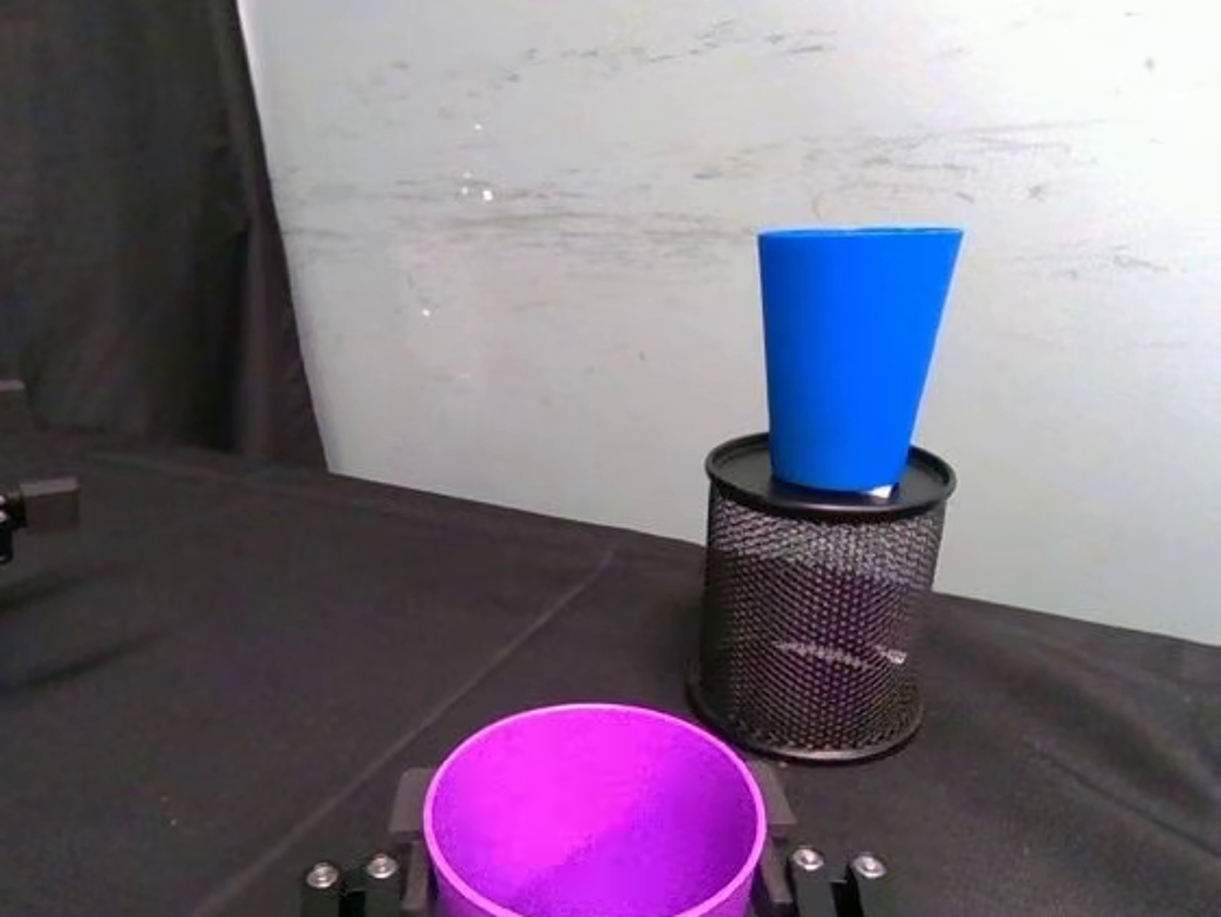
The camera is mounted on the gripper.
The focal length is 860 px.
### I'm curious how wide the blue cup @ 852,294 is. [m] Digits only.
0.049

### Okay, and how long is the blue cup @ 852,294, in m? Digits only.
0.084

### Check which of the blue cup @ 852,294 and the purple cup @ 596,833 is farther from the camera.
blue cup

